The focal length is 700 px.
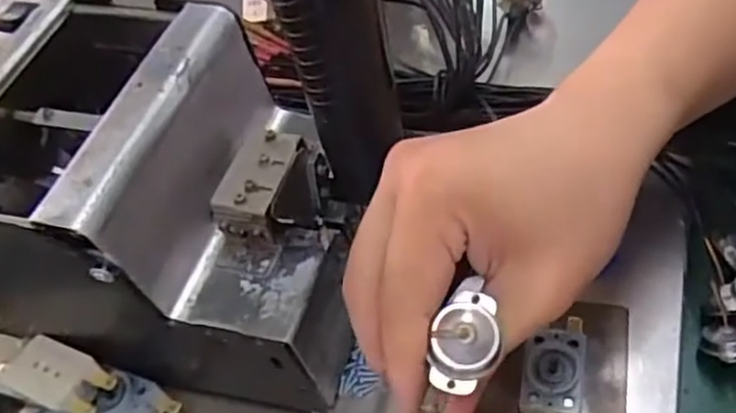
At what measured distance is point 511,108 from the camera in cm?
39.2

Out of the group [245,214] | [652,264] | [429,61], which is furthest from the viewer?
[429,61]

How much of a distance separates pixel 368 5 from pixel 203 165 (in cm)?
12.7

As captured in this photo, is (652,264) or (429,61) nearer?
(652,264)

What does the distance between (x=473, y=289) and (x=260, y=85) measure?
16.3cm

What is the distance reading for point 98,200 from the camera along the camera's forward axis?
0.846ft

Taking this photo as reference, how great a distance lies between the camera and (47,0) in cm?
34.2

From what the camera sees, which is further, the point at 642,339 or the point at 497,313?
the point at 642,339

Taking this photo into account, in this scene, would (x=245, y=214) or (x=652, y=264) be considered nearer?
(x=245, y=214)

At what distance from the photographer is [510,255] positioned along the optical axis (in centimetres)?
23.5

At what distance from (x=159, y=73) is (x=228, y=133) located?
0.047 metres

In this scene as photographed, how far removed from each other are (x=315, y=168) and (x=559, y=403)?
147mm

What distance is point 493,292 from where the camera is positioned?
0.244 metres

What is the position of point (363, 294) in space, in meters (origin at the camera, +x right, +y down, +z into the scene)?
(-0.001, 0.030, 0.244)

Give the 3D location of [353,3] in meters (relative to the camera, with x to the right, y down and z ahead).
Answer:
(-0.004, -0.066, 0.225)

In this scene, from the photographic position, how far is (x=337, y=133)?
27.4 centimetres

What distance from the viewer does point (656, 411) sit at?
0.311 meters

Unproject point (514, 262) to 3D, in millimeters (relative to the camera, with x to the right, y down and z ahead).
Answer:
(50, 19, 235)

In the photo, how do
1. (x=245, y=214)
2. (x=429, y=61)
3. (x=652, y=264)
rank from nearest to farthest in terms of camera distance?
(x=245, y=214) → (x=652, y=264) → (x=429, y=61)

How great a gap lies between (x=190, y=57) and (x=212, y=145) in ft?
0.142

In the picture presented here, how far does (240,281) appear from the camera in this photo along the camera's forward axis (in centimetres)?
30.2

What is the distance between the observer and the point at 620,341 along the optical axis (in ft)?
1.010
